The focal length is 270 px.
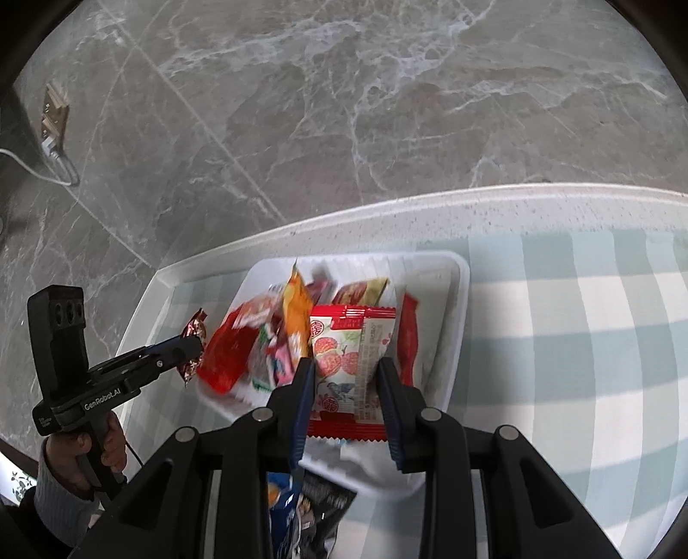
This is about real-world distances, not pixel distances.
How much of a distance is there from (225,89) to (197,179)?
13.4 centimetres

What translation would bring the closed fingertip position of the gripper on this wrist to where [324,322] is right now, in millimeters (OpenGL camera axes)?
(-11, 24, 0)

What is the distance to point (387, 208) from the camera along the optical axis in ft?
0.794

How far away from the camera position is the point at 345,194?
24.9 cm

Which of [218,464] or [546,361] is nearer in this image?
[218,464]

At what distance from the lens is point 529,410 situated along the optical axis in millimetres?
140

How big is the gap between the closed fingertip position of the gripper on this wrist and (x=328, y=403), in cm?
2.2

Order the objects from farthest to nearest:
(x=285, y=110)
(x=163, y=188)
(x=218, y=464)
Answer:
(x=163, y=188) → (x=285, y=110) → (x=218, y=464)

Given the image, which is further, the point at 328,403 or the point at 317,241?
the point at 317,241

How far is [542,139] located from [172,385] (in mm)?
556

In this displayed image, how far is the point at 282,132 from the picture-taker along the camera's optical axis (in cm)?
19.7

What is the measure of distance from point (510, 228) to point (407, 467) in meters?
0.227

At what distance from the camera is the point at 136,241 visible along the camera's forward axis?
432 millimetres

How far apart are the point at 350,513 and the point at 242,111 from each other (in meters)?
0.350

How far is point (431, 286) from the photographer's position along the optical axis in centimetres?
21.1

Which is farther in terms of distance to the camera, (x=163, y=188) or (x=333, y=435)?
(x=163, y=188)

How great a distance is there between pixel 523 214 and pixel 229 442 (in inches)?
10.16

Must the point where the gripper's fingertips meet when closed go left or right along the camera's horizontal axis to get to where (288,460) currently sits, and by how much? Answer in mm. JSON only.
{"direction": "left", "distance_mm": 17}

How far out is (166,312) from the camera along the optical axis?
0.492m

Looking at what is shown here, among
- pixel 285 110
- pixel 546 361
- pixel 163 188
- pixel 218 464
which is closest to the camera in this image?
pixel 218 464

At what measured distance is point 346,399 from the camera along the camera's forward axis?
0.363ft

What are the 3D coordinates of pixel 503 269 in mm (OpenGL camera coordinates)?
(144, 24, -206)

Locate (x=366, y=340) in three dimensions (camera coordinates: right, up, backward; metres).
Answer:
(0.010, -0.021, -0.121)

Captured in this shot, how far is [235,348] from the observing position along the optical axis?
264mm

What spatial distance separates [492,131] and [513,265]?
11.9cm

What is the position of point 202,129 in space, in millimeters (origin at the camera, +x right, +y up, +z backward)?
(-145, 170, -199)

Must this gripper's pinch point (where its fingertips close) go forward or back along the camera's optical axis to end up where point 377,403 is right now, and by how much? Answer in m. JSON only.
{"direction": "back", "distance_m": 0.019}
